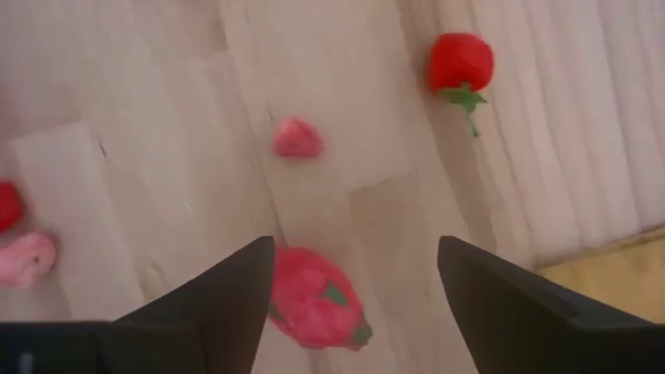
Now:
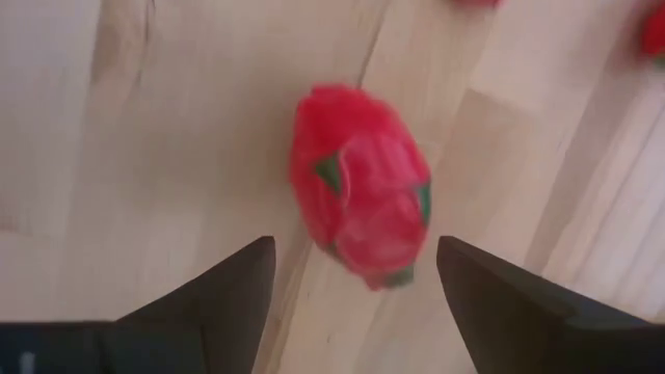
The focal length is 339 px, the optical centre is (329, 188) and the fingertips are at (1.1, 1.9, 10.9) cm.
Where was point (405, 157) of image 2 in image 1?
[318, 275]
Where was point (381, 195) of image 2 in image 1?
[305, 310]
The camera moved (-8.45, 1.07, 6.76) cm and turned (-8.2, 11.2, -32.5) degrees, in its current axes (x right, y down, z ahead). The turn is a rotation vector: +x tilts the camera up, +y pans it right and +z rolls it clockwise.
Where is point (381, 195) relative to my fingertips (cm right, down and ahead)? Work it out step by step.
In image 1: (305, 310)
Lens distortion: small
Corrected for the turn = (305, 310) rotated by (8.2, -11.2, 32.5) degrees = (192, 214)
Parallax in x = 192 - 381 = -189 px
Pixels from centre = 192 - 329 = -137 px
Depth = (focal length × move right - pixels from centre × move ahead) / parallax = (339 × (-8.45) - (-137) × 6.76) / (-189) = (-2864.55 - (-926.12)) / (-189) = -1938.43 / (-189) = 10.3 cm
Right of the camera = (x - centre x) × depth / focal length = (381 - 329) × 10.3 / 339 = 1.6 cm
Down from the camera = (y - centre y) × depth / focal length = (195 - 188) × 10.3 / 339 = 0.2 cm
From the fingertips = (right, down, depth) - fingertips = (1.6, 0.2, 10.3) - (1.1, 1.9, 10.9) = (0.5, -1.7, -0.6) cm
Between the fingers? maybe
